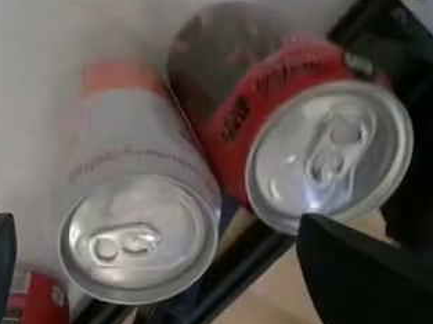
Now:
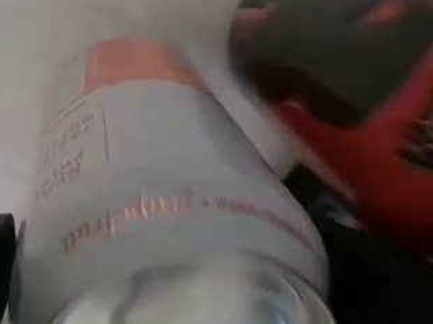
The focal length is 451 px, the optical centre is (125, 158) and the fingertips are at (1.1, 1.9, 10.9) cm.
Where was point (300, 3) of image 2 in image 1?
[203, 42]
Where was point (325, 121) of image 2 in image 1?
[197, 115]
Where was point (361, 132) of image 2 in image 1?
[209, 121]
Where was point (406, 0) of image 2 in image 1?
[240, 51]
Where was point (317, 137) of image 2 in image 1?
[194, 123]
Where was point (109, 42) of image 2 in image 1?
[99, 63]
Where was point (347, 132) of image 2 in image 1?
[204, 121]
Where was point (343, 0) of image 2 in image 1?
[224, 41]
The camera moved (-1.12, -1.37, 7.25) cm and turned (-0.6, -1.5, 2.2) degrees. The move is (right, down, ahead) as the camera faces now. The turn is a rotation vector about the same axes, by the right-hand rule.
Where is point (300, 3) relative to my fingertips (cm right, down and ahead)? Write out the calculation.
In image 1: (203, 42)
Lens distortion: small
With the camera's turn undone = (203, 42) rotated by (0.6, 1.5, -2.2) degrees = (211, 33)
Parallax in x = 211 - 300 = -89 px
Pixels from centre = 211 - 125 = 86 px
Depth = (focal length × move right - pixels from centre × move ahead) / parallax = (451 × (-1.12) - 86 × 7.25) / (-89) = (-505.12 - 623.5) / (-89) = -1128.62 / (-89) = 12.7 cm
Right of the camera = (x - centre x) × depth / focal length = (300 - 125) × 12.7 / 451 = 4.9 cm
Down from the camera = (y - centre y) × depth / focal length = (3 - 158) × 12.7 / 451 = -4.4 cm
From the fingertips = (right, down, depth) - fingertips = (4.9, -4.4, 12.7) - (1.1, 1.9, 10.9) = (3.8, -6.3, 1.8) cm
Between the fingers? no
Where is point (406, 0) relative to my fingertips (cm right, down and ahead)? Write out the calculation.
In image 1: (240, 51)
Lens distortion: small
With the camera's turn undone = (240, 51) rotated by (0.6, 1.5, -2.2) degrees = (249, 41)
Parallax in x = 249 - 406 = -157 px
Pixels from centre = 249 - 125 = 124 px
Depth = (focal length × move right - pixels from centre × move ahead) / parallax = (451 × (-1.12) - 124 × 7.25) / (-157) = (-505.12 - 899) / (-157) = -1404.12 / (-157) = 8.9 cm
Right of the camera = (x - centre x) × depth / focal length = (406 - 125) × 8.9 / 451 = 5.5 cm
Down from the camera = (y - centre y) × depth / focal length = (0 - 158) × 8.9 / 451 = -3.1 cm
From the fingertips = (right, down, depth) - fingertips = (5.5, -3.1, 8.9) - (1.1, 1.9, 10.9) = (4.4, -5.0, -2.0) cm
Between the fingers? no
